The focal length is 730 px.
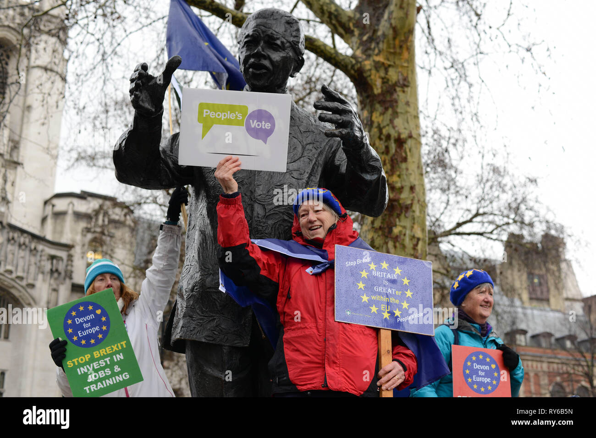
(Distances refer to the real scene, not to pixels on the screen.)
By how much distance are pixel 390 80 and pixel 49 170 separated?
2879 centimetres

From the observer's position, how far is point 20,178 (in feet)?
110

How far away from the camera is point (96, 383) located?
3.61m

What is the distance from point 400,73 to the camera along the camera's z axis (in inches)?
383

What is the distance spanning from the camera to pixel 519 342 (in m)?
38.8

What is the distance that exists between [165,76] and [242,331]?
46.0 inches

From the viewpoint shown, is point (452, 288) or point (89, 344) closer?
point (89, 344)

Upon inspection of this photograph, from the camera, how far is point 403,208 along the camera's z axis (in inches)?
356

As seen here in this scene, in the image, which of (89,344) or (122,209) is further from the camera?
(122,209)

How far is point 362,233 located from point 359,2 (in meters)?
3.58

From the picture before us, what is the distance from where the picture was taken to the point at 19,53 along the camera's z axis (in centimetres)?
1096

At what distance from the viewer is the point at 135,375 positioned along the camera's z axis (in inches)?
144

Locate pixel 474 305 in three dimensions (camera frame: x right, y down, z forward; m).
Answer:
(1.06, 0.52, 4.41)

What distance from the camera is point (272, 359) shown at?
3129 millimetres

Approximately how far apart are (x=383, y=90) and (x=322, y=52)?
1272 millimetres

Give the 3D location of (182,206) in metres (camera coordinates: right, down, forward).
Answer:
(-0.65, -0.07, 4.11)

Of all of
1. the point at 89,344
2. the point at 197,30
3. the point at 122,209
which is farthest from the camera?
the point at 122,209

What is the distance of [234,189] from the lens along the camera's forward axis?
313 centimetres

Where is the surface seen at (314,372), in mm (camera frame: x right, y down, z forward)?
(69, 635, 3037)

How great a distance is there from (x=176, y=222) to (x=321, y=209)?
4.21 ft

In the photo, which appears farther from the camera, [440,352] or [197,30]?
[197,30]

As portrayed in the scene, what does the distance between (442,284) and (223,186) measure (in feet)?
42.2

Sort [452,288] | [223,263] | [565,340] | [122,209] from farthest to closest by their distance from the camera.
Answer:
1. [565,340]
2. [122,209]
3. [452,288]
4. [223,263]
